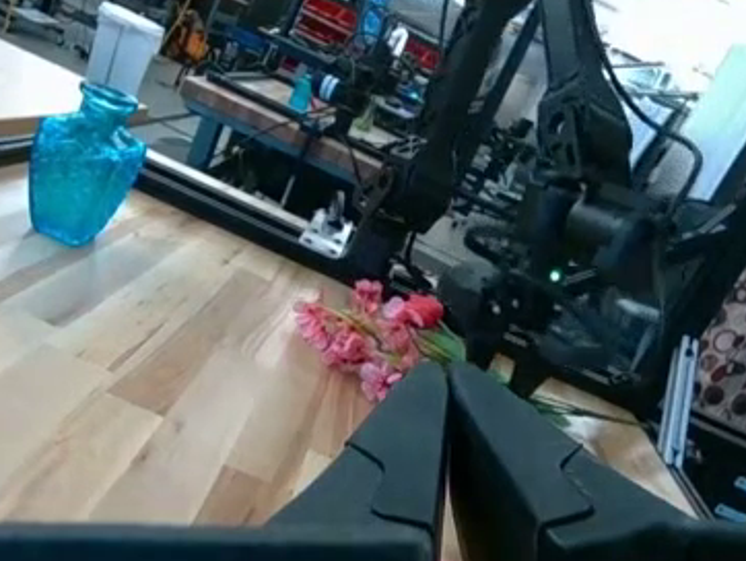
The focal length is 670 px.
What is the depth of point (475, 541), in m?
0.09
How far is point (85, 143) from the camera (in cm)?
52.4
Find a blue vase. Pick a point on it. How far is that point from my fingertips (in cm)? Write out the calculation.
Where the fingertips would meet: at (451, 396), depth ≈ 11.0 cm
Blue vase: at (89, 153), depth ≈ 52.5 cm
Forward = object depth - fingertip depth = 52.5 - 11.0 = 41.5 cm
Right of the fingertips ≈ -24.7 cm
Down from the fingertips ≈ -11.9 cm
Total distance = √(forward² + right² + down²) = √(41.5² + (-24.7)² + (-11.9)²) = 49.7 cm
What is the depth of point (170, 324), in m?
0.51
